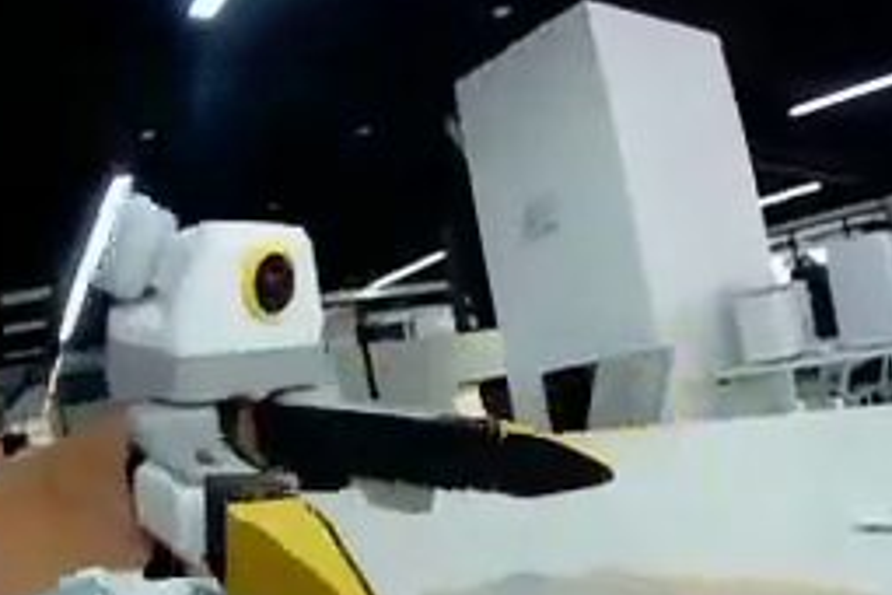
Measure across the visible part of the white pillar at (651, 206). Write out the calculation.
Real span ~ 147.0 cm
Edges: (485, 240), (752, 187)
Apparent span = sqrt((752 - 485)**2 + (240 - 187)**2) = 272 px
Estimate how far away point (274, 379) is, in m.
0.270
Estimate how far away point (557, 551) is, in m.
0.671
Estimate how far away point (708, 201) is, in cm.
356.6
